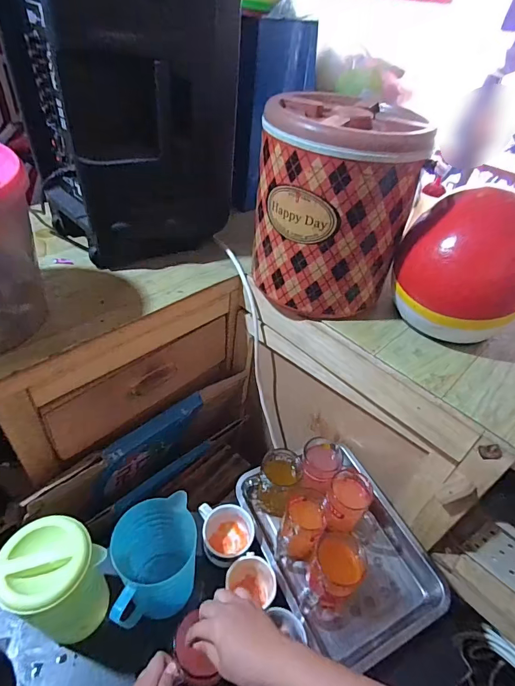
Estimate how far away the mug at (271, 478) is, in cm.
73.2
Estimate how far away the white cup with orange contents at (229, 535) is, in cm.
67.4
